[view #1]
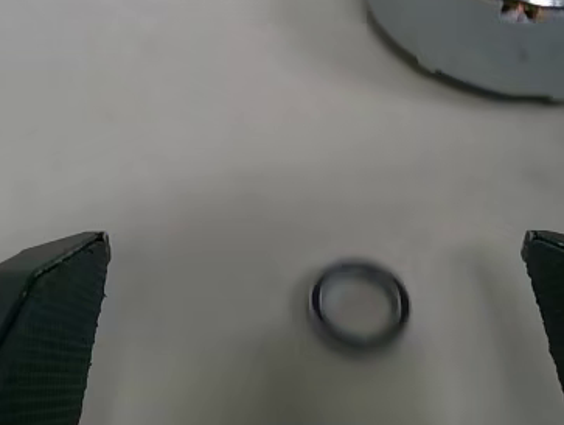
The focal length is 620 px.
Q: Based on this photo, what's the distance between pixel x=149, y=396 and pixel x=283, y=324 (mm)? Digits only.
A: 28
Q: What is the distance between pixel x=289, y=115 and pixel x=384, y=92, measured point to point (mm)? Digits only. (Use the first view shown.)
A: 29
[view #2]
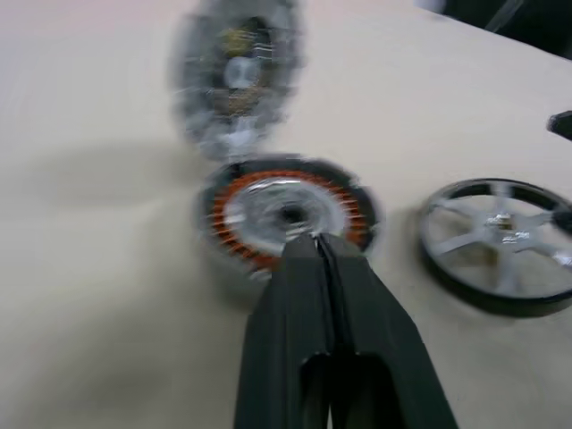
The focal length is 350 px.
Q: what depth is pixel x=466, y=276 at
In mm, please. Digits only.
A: 181
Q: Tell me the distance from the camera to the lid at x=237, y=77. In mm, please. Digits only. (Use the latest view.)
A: 179
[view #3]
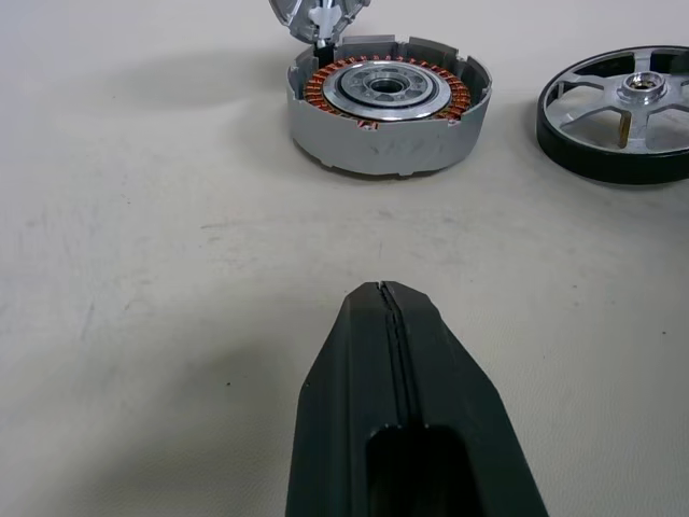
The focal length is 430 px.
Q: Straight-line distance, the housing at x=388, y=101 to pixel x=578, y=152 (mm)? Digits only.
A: 85
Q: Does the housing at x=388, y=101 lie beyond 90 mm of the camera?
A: Yes
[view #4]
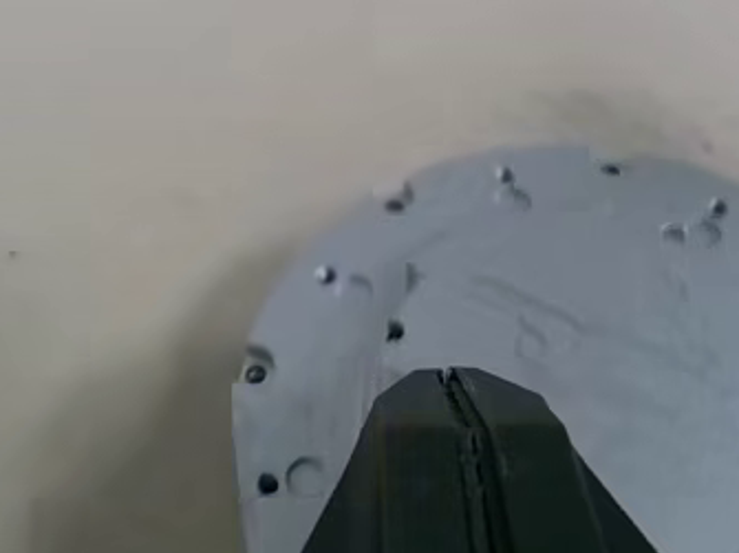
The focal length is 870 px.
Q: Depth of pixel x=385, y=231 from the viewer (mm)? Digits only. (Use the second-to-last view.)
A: 166
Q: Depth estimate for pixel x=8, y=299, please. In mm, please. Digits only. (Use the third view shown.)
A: 143
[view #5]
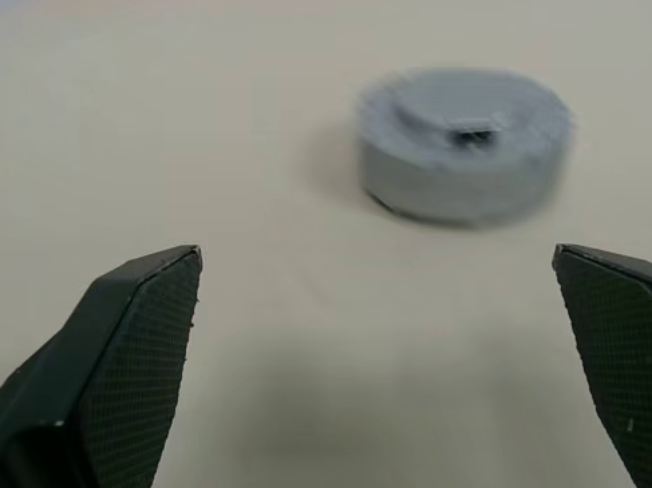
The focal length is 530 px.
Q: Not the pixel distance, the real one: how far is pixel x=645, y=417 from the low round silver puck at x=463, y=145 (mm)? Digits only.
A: 136
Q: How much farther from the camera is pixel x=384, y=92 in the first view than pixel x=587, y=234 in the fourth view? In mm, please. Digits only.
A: 35
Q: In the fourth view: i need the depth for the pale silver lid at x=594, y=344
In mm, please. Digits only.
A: 120
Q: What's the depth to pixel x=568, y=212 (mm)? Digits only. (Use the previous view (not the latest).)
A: 136
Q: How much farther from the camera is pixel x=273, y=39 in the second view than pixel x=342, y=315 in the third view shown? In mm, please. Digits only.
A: 95
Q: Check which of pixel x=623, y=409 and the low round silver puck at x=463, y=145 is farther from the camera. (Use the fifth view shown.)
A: low round silver puck at x=463, y=145
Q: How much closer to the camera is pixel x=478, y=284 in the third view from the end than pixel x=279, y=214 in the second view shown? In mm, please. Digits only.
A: 30
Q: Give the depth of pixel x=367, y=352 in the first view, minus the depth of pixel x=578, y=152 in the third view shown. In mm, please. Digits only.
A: -65
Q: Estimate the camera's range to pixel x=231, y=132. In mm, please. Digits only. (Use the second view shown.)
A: 186
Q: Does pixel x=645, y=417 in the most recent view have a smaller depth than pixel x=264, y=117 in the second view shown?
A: Yes
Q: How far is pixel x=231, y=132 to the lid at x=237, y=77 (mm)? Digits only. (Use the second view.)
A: 28
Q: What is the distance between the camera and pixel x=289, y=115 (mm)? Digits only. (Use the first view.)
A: 158
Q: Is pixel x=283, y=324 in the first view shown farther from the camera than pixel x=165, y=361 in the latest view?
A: Yes
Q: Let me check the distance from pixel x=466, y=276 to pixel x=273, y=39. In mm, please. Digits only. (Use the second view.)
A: 157
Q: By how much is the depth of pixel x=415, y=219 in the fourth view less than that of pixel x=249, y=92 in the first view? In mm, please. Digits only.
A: 28
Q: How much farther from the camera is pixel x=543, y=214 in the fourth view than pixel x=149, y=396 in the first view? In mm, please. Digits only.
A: 28
